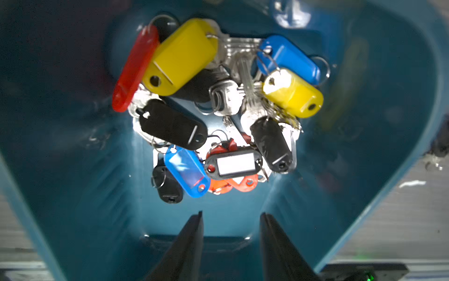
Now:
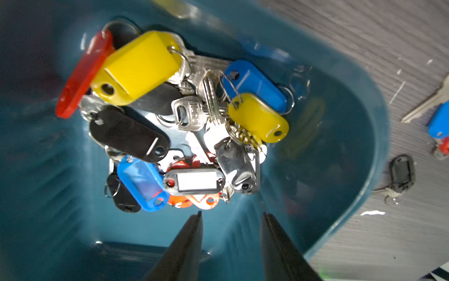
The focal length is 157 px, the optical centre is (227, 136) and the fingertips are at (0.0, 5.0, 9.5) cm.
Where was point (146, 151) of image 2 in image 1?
[187, 140]
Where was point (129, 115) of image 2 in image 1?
[170, 106]
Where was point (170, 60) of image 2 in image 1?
[208, 45]
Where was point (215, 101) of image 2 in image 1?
[249, 81]
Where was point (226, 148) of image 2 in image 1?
[263, 127]
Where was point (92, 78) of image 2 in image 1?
[142, 71]
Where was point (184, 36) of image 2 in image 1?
[219, 21]
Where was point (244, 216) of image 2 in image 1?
[281, 197]
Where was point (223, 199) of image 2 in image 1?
[261, 181]
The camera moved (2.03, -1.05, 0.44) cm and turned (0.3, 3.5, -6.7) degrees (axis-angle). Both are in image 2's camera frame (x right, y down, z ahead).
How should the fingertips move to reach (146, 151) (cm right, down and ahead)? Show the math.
Same point in image 1: (187, 140)
Lens distortion: small
Corrected for the turn = (187, 140) rotated by (-0.3, -3.5, 6.7) degrees = (176, 136)
Shift in x = 176 - 146 = 30 px
Pixels from centre = 176 - 227 = -51 px
Depth = (focal length · move right - pixels from centre · move ahead) / shift = (157 · 2.03 - (-51) · 0.44) / 30 = (318.71 - (-22.44)) / 30 = 341.15 / 30 = 11.4 cm
Right of the camera = (x - centre x) · depth / focal length = (146 - 227) · 11.4 / 157 = -5.9 cm
Down from the camera = (y - centre y) · depth / focal length = (151 - 136) · 11.4 / 157 = 1.1 cm
Offset = (right, down, depth) - fingertips = (-5.9, 1.1, 11.4) - (0.0, 5.0, 9.5) = (-5.9, -3.9, 1.9) cm
Is that point where the fingertips would close? no
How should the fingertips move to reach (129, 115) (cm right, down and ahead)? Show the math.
Same point in image 1: (170, 106)
Lens distortion: small
Corrected for the turn = (170, 106) rotated by (-0.3, -3.5, 6.7) degrees = (163, 99)
Shift in x = 163 - 129 = 34 px
Pixels from centre = 163 - 227 = -64 px
Depth = (focal length · move right - pixels from centre · move ahead) / shift = (157 · 2.03 - (-64) · 0.44) / 34 = (318.71 - (-28.16)) / 34 = 346.87 / 34 = 10.2 cm
Right of the camera = (x - centre x) · depth / focal length = (129 - 227) · 10.2 / 157 = -6.4 cm
Down from the camera = (y - centre y) · depth / focal length = (115 - 136) · 10.2 / 157 = -1.4 cm
Offset = (right, down, depth) - fingertips = (-6.4, -1.4, 10.2) - (0.0, 5.0, 9.5) = (-6.4, -6.4, 0.7) cm
Is that point where the fingertips would close? no
